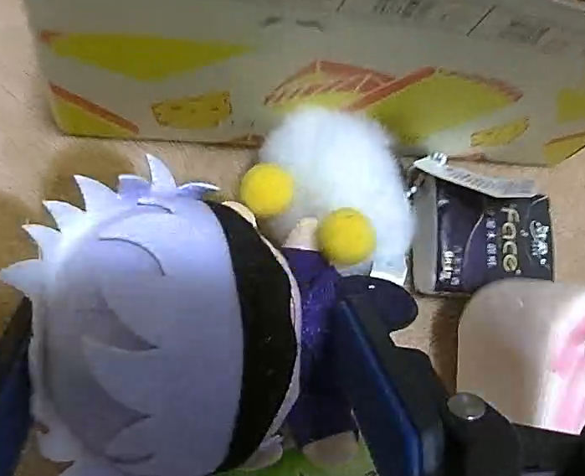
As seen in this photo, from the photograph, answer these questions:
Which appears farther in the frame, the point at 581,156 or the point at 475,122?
the point at 581,156

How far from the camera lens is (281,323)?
0.106 m

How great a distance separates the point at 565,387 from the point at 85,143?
190 millimetres

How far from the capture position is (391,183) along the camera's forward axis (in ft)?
0.548

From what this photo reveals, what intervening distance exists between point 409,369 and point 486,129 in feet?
0.436

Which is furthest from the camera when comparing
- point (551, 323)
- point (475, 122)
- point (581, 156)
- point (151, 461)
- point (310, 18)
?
point (581, 156)

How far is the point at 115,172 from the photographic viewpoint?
183mm

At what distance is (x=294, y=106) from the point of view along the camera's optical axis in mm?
170

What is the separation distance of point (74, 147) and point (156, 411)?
0.415 ft

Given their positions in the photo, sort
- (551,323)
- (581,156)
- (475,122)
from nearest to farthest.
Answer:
(551,323) → (475,122) → (581,156)

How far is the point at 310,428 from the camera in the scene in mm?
120

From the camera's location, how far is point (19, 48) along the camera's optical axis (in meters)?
0.183

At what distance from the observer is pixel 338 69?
0.484 ft

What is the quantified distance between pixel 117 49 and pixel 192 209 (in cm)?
5.7

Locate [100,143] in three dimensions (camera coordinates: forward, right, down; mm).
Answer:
(184, -73, -35)

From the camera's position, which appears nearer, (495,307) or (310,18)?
(310,18)

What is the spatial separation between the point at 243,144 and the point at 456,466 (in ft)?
0.489

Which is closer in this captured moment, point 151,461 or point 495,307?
point 151,461

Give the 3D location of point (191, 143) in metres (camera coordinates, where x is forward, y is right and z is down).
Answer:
(0.195, -0.039, -0.036)

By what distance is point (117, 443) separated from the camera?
0.294 ft

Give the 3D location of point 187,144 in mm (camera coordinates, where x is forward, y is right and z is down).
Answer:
(195, -40, -36)

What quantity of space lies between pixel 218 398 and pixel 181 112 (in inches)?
4.20

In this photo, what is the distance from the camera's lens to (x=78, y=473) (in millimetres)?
91
